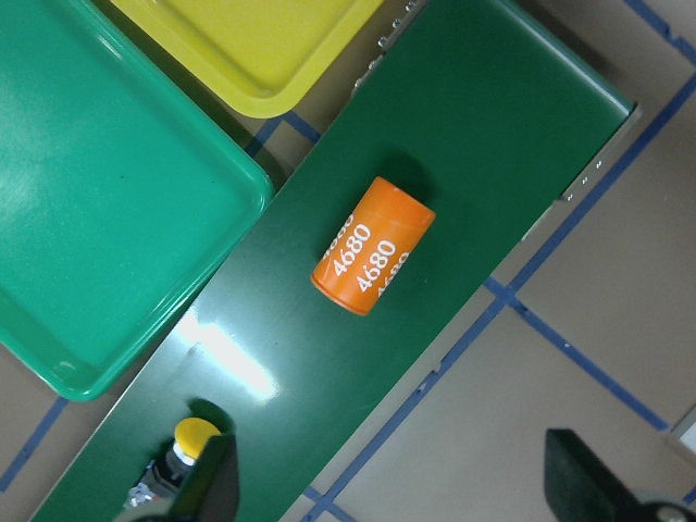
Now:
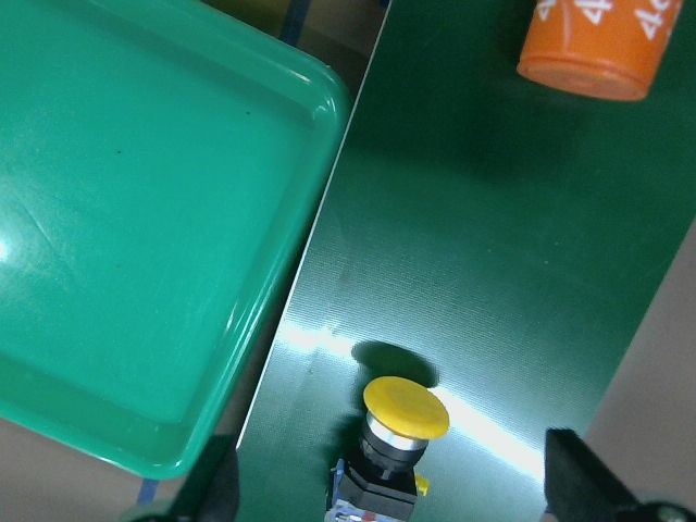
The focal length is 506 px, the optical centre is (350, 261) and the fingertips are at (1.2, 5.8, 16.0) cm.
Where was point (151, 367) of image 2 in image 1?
[92, 322]
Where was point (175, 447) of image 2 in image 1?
[88, 381]
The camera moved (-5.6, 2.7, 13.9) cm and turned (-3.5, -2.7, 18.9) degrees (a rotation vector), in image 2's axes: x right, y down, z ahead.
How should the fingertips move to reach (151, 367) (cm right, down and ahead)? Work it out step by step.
Same point in image 1: (92, 322)
Lens distortion: small
With the camera's turn undone = (92, 322) rotated by (3.5, 2.7, -18.9) degrees = (151, 364)
Disparity in y = 364 − 367 = -3 px, too small to triangulate
Estimated depth ≈ 30.3 cm
Right of the camera = (x − centre x) × depth / focal length = (151 − 350) × 30.3 / 506 = -11.9 cm
Down from the camera = (y − centre y) × depth / focal length = (367 − 261) × 30.3 / 506 = 6.3 cm
Offset = (right, down, depth) − fingertips = (-11.9, 6.3, 30.3) − (1.2, 5.8, 16.0) = (-13.1, 0.5, 14.3) cm
Between the fingers? no
